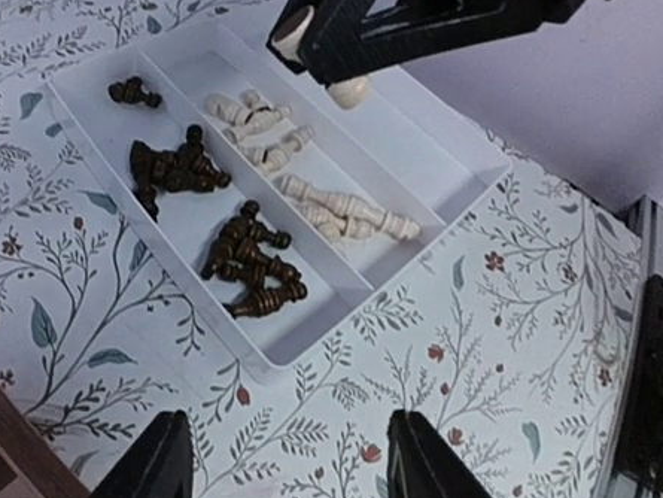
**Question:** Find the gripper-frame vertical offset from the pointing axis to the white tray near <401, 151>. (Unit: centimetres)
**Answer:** It's 7.2 cm down in the gripper's frame.

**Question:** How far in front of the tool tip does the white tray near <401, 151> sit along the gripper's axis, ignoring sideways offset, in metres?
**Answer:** 0.322 m.

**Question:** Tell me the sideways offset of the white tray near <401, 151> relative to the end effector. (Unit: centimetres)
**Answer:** Looks like 9.1 cm to the right.

